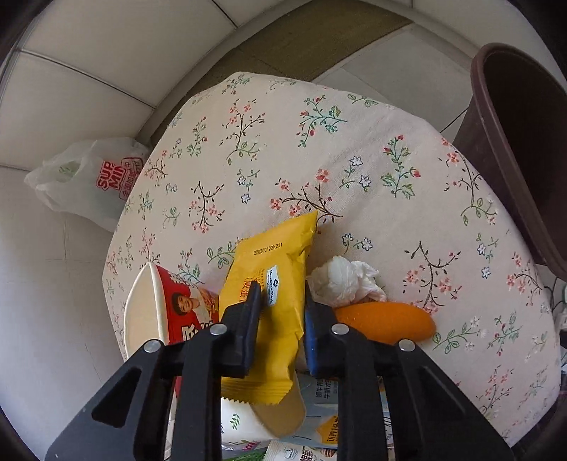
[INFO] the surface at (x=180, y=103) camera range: 645 mm
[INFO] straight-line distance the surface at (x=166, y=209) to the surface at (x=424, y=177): 276 mm
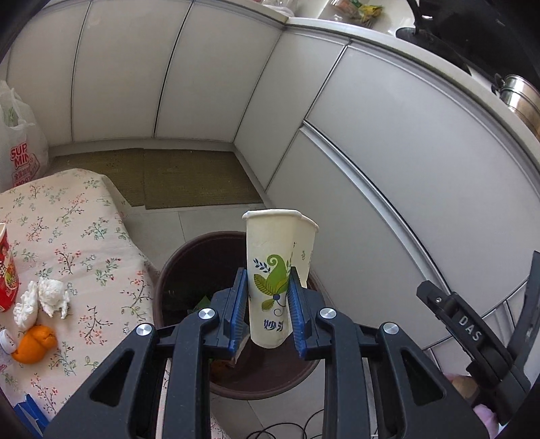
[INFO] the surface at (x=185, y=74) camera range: 628 mm
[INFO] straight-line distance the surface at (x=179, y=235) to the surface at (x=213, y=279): 306 mm
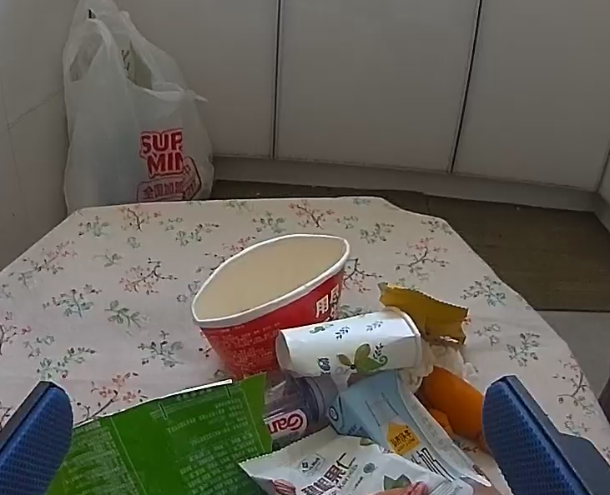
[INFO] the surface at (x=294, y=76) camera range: 1036 mm
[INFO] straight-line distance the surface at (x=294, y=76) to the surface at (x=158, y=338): 757 mm
